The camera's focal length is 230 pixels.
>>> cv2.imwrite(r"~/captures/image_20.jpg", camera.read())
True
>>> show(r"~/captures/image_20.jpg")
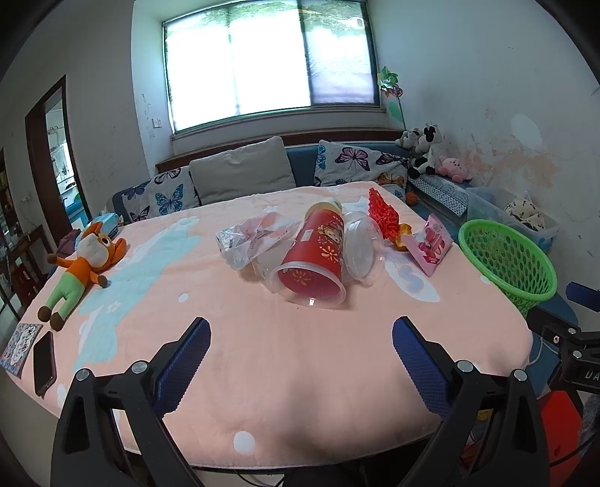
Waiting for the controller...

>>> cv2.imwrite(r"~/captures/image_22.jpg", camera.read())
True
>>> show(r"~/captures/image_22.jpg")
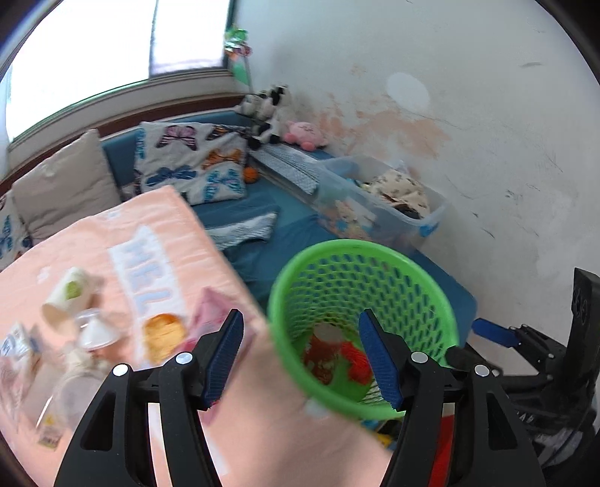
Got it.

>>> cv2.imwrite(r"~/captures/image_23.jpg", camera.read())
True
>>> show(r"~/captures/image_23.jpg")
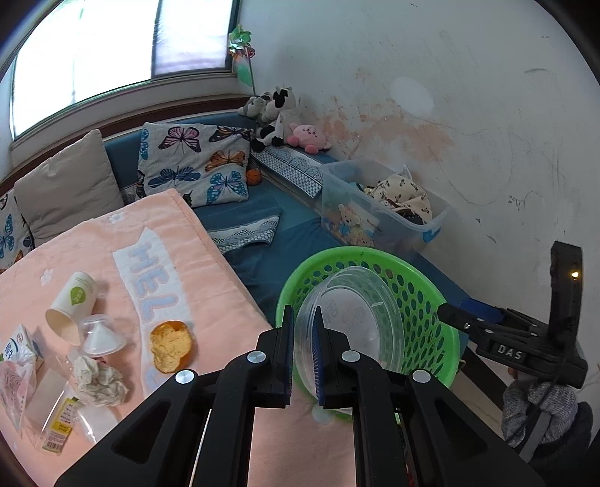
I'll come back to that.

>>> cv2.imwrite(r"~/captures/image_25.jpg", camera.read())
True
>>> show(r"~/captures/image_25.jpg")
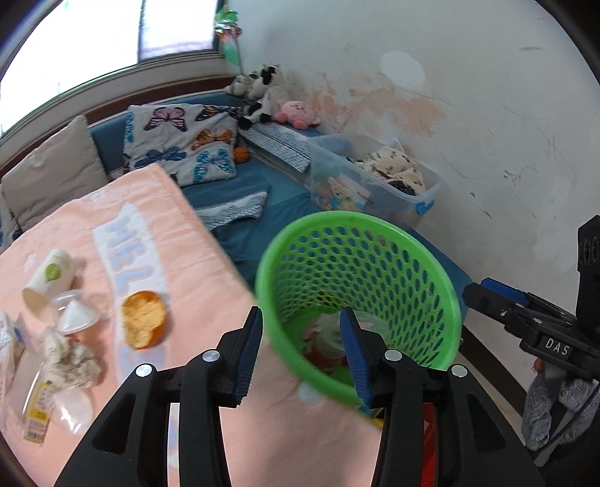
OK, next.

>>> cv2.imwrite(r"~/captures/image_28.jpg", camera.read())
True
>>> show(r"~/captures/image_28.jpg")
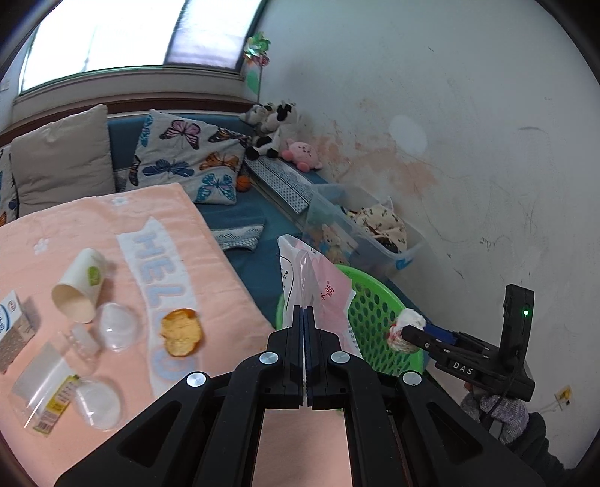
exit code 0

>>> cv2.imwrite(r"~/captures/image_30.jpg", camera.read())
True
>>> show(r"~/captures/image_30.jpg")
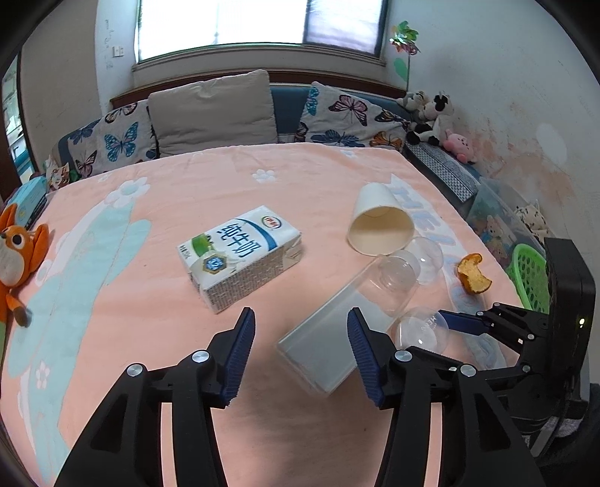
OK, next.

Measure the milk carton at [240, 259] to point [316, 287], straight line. 83 millimetres
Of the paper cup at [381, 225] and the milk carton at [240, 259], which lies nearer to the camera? the milk carton
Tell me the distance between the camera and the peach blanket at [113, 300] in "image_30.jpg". 194 millimetres
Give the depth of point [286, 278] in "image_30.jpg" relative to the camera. 236 millimetres
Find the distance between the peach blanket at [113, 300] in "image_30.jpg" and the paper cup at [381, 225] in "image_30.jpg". 315 millimetres
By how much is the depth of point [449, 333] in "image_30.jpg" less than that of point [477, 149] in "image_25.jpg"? 333 millimetres
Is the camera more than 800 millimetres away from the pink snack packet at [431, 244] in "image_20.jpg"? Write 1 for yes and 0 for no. 0
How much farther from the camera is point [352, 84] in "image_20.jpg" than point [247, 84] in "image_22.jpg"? 526 millimetres
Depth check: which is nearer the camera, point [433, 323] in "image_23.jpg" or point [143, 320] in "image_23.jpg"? point [143, 320] in "image_23.jpg"
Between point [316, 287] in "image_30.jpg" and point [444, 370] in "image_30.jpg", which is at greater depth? point [316, 287] in "image_30.jpg"
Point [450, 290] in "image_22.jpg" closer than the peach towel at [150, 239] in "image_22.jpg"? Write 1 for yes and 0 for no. 0
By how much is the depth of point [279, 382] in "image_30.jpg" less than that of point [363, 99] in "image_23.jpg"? 646 millimetres
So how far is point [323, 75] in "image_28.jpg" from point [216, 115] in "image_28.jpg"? 645 millimetres
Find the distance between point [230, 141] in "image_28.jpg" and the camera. 1085 millimetres
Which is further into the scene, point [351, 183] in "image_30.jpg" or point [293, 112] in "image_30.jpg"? point [293, 112] in "image_30.jpg"
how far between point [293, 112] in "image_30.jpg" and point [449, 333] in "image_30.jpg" 1155 millimetres
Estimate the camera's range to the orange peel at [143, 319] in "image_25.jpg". 183 millimetres
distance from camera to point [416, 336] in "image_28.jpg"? 220 millimetres
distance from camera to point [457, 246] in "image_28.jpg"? 750 millimetres
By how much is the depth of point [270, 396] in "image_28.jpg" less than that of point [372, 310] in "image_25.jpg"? 369 millimetres
